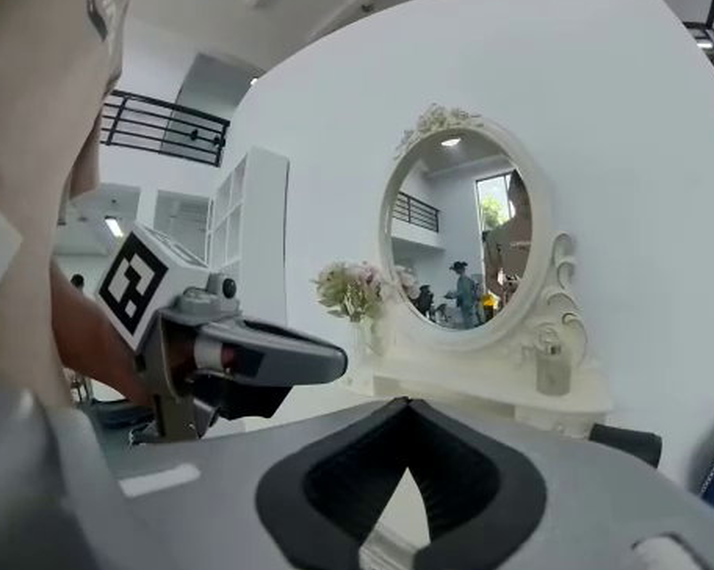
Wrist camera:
Input: How much more remote from the camera is the point at (251, 147) than the point at (494, 183) (centimeters)?
Output: 69.9 centimetres
Input: Report the point-to-point distance between the small jar at (553, 368) and the point at (451, 124). (in centimeters)
Output: 65.7 centimetres
Input: Say which is nearer to the lens: the point at (230, 290) or the point at (548, 160).
Output: the point at (230, 290)
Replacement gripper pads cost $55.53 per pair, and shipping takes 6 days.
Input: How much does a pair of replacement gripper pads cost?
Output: $55.53
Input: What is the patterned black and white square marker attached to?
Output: The marker is on a white block mounted on the gray gripper at the left.
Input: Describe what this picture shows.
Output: A wide-angle view from a gripper shows a white vanity with an oval mirror, flowers and a glass container, with a second gripper on the left, in a bright room with a balcony.
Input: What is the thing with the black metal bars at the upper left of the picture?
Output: A balcony railing
